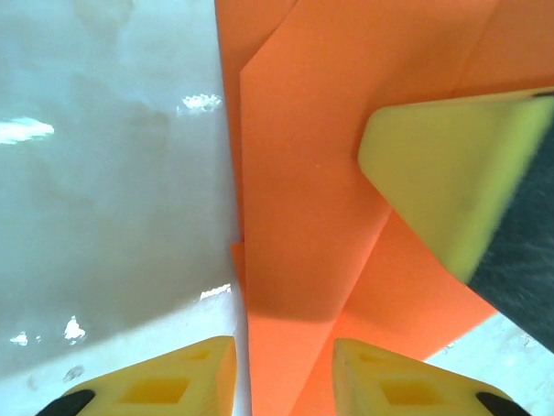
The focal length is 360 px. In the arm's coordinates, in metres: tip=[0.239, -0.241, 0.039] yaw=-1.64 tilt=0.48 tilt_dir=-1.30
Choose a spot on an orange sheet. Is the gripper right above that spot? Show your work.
Orange sheet: at (342, 59)
Spot straight below the gripper: (254, 314)
Error right in the image: about 0.023 m
Error up in the image: about 0.074 m
Image right, in the arm's axes = (cos(yaw), sin(yaw)) = (cos(-1.64), sin(-1.64)) = (-0.069, -0.998)
Image up, in the arm's axes = (-sin(yaw), cos(yaw)) = (0.998, -0.069)
Move = error right * image right + error up * image up = 0.023 * (-0.069, -0.998) + 0.074 * (0.998, -0.069) = (0.072, -0.028) m
Target = tip + move = (0.239, -0.241) + (0.072, -0.028) = (0.311, -0.269) m
Distance to move = sqrt(0.072^2 + (-0.028)^2) = 0.077 m
Lined up (within 0.02 m)? 0.077 >= 0.02, so no
